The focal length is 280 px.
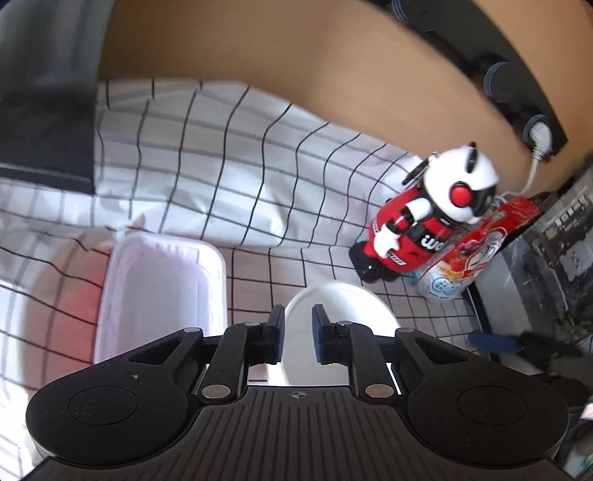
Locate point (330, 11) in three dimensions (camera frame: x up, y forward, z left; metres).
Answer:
(0.233, 0.203, -0.033)

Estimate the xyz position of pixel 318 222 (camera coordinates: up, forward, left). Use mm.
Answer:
(29, 376, -28)

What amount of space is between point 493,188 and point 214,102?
13.05 inches

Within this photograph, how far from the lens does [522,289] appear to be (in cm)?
41.1

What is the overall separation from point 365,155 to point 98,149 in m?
0.342

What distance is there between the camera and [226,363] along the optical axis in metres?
0.073

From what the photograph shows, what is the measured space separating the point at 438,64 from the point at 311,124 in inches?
7.06

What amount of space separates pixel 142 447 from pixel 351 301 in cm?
24.5

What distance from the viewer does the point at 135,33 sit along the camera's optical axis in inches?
6.98

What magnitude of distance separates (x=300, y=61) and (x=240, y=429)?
0.304 m

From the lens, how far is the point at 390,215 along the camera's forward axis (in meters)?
0.329

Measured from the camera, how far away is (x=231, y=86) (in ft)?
0.788

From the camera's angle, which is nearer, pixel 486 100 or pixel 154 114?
pixel 154 114

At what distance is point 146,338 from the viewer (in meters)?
0.232

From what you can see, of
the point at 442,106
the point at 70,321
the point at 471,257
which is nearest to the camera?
the point at 70,321

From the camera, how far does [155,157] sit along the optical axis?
10.40 inches

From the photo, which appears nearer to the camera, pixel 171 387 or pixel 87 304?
pixel 171 387

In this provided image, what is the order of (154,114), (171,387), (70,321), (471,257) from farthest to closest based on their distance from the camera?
(471,257) → (154,114) → (70,321) → (171,387)

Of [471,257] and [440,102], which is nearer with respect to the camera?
[440,102]

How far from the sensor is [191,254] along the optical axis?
0.287m

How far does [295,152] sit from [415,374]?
320mm

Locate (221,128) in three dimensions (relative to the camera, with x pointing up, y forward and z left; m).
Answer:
(0.133, 0.289, 0.087)

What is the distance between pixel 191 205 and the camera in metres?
0.296
